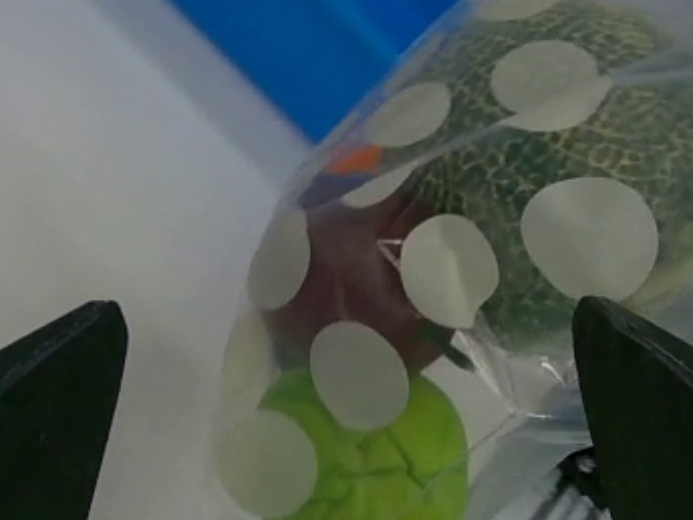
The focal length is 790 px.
Relative to the green apple at [371, 470], how far back does the point at [146, 363] sit in inches? Format: JSON -> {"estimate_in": 9.4}
How far is the point at [216, 77] beyond the point at [97, 166] as seen from the camera in inches? Format: JSON -> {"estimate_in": 3.9}
The point at [357, 148] vs the netted melon at [573, 158]: is the first one nearer the camera? Format: JSON -> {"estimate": false}
